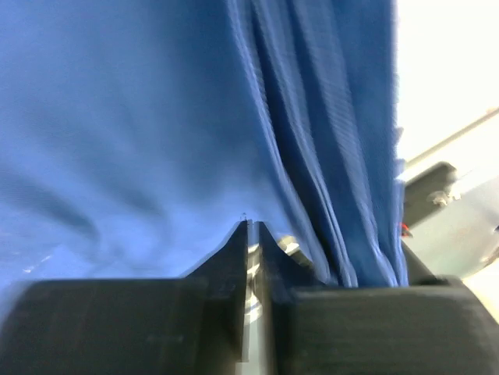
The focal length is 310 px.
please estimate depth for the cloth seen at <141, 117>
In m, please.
0.119 metres

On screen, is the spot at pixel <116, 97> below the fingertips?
no

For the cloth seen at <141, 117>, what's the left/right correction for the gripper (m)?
0.043 metres to the left

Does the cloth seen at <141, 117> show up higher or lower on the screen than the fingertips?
higher

